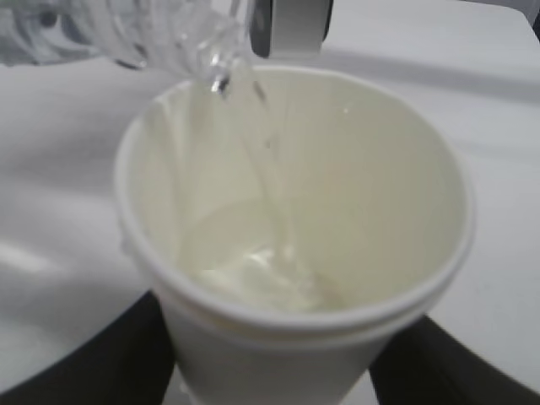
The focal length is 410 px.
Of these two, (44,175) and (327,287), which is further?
(44,175)

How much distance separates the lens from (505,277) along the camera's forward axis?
201mm

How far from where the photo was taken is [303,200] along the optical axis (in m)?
0.14

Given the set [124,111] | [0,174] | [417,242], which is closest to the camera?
[417,242]

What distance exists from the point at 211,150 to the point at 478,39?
45.0 cm

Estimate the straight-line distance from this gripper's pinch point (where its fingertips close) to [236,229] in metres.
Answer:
0.04

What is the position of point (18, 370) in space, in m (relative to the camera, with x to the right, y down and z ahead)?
(-0.093, 0.068, 0.155)

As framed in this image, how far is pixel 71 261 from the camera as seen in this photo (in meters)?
0.20

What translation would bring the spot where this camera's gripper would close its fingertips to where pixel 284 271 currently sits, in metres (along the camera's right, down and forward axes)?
(0.003, 0.000, 0.040)

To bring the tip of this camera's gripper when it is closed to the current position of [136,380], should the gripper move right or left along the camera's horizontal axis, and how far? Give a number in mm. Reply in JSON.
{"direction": "left", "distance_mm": 29}

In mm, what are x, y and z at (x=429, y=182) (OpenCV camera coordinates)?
(38, -1, 98)

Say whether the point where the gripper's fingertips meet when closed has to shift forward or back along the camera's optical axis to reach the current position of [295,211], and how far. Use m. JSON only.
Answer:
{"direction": "forward", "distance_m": 0.026}

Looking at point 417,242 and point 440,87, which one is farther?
point 440,87

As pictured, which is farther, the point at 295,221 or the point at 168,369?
the point at 295,221

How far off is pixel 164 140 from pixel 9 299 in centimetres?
12.8

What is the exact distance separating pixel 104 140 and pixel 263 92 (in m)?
0.20

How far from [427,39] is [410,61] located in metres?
0.07

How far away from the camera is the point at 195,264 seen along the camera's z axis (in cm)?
14.3

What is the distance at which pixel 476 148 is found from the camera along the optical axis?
0.29 meters

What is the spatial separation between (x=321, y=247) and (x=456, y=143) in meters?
0.19

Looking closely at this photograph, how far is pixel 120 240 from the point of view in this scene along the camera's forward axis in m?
0.21

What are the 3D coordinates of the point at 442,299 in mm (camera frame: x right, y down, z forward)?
(78, 50, 189)

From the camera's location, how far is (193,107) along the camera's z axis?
0.364ft

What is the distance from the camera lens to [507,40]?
0.46 m

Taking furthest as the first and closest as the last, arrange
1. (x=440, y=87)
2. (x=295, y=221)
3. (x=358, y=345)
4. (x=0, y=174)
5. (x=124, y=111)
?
(x=440, y=87) > (x=124, y=111) > (x=0, y=174) > (x=295, y=221) > (x=358, y=345)

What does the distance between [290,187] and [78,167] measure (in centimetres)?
17.0

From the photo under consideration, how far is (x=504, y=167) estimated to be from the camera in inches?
10.73
